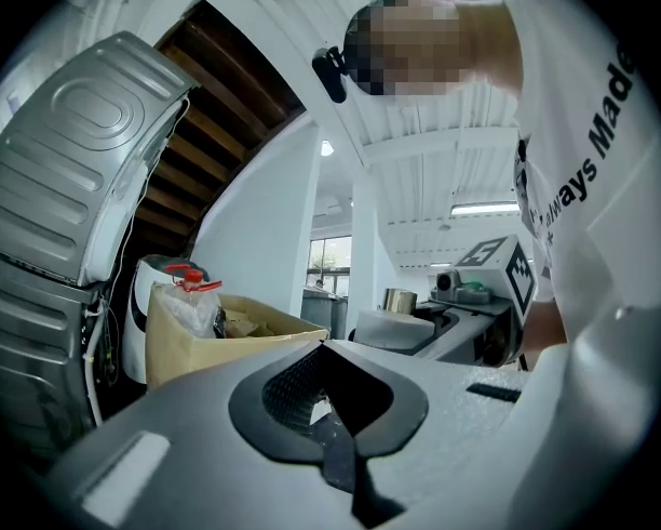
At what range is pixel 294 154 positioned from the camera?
1.188m

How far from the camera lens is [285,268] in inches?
35.12

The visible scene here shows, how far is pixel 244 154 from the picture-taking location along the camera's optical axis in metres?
1.239

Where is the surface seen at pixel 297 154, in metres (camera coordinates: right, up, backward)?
(-0.264, 0.909, -1.168)

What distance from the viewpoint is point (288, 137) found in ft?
4.395

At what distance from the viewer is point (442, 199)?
2.261 metres

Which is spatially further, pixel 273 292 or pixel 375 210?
pixel 375 210

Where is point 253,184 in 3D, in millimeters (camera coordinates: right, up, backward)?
(-728, 767, -1362)

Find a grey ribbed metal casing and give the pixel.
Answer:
[77, 203]

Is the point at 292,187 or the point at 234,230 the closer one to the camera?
the point at 292,187

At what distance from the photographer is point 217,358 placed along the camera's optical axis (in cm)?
26.3

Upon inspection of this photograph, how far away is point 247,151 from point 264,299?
138.1cm

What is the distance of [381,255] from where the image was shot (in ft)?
15.070

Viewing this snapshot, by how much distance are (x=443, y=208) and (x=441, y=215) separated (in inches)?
10.01

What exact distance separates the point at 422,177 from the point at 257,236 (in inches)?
86.99

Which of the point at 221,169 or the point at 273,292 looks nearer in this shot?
the point at 273,292

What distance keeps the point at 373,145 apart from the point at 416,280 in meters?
4.856

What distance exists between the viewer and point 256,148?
1215 mm
